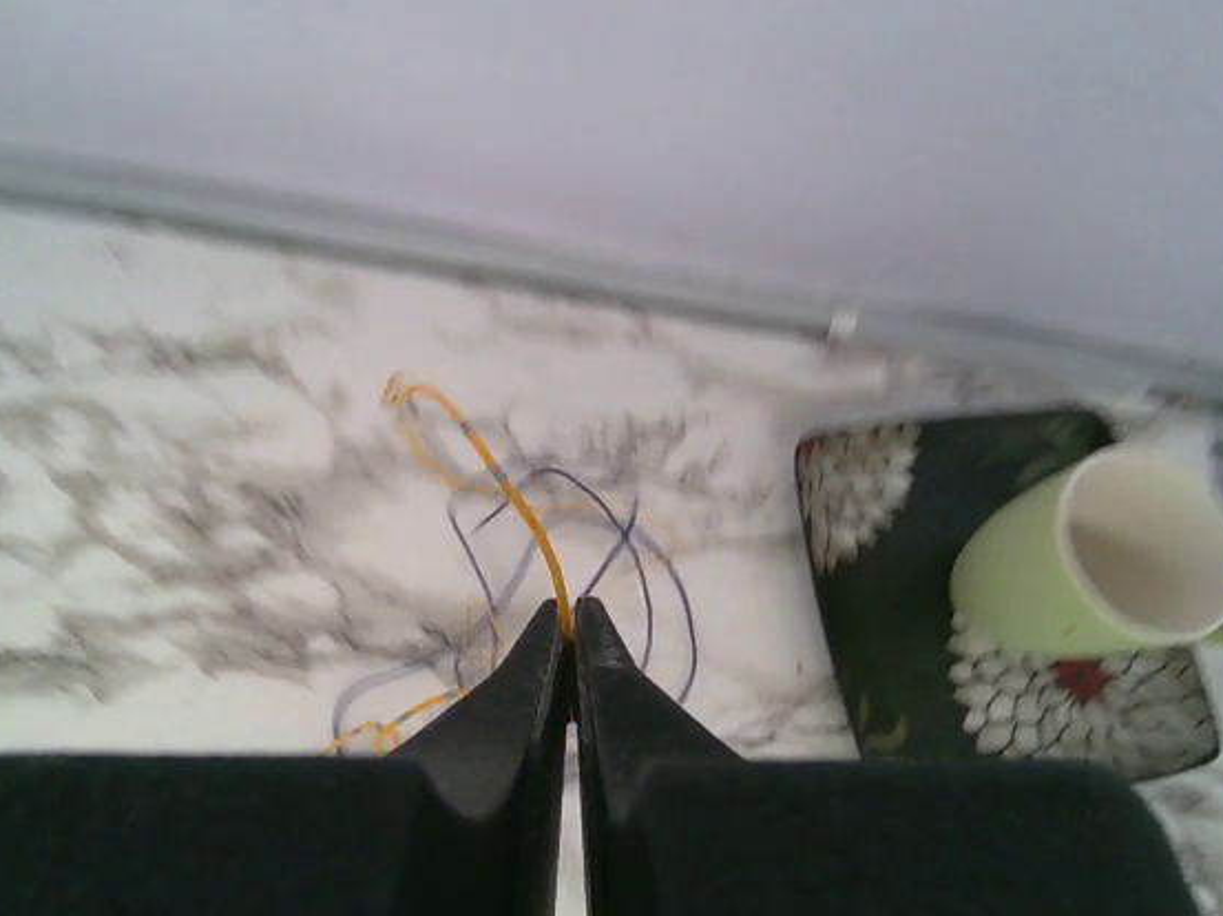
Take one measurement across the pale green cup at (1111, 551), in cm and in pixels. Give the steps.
Physical size ≈ 8.3 cm
Endpoints: (1105, 450), (1117, 651)
Size in pixels = √((1117 - 1105)² + (651 - 450)²) = 201 px
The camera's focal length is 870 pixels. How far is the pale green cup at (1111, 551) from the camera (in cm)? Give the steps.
Depth = focal length · physical size / size in pixels = 870 · 8.3 / 201 = 35.9 cm
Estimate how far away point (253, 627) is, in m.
0.402
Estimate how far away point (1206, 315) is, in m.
0.508
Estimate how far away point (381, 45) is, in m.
0.378
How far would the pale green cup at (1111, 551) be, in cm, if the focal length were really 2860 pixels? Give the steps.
Depth = focal length · physical size / size in pixels = 2860 · 8.3 / 201 = 118.1 cm
